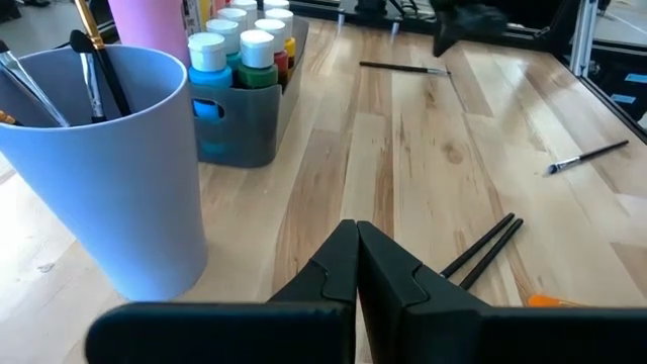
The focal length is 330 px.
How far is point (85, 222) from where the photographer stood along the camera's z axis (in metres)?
0.140

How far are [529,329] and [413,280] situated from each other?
32 millimetres

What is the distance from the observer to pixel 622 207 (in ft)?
1.009

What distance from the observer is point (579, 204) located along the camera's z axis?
30.5cm

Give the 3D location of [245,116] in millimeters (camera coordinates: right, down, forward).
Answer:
(-64, -54, 259)

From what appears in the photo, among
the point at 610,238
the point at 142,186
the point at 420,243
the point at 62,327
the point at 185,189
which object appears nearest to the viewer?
the point at 142,186

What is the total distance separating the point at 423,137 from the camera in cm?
36.7

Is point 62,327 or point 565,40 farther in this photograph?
point 565,40

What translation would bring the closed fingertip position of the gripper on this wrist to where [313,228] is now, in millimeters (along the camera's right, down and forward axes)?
(-19, 15, 146)

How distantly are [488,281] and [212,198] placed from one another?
220mm

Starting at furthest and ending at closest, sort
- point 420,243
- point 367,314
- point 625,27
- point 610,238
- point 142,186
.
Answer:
point 625,27
point 610,238
point 420,243
point 142,186
point 367,314

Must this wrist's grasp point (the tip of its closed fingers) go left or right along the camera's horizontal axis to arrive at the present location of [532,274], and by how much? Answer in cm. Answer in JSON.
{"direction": "right", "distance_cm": 14.3}

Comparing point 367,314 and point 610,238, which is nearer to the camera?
point 367,314

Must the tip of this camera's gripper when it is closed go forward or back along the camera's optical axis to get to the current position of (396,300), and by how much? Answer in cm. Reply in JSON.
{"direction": "back", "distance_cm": 4.7}

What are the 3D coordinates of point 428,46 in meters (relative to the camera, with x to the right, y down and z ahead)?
(0.189, -0.255, 0.599)

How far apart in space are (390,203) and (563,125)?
0.986 ft

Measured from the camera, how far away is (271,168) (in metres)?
0.302

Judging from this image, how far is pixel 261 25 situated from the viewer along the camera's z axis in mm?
283

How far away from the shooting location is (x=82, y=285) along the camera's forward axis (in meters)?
0.203

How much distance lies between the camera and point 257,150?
0.287 m

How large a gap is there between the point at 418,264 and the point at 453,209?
0.230 meters

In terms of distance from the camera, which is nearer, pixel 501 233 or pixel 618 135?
pixel 501 233

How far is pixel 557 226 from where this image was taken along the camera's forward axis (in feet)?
0.919

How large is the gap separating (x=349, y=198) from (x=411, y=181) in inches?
2.64

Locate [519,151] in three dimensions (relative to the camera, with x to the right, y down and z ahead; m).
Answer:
(0.217, -0.038, 0.364)

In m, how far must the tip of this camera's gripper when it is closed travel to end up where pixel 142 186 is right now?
0.094

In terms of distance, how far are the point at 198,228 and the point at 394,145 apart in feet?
0.740
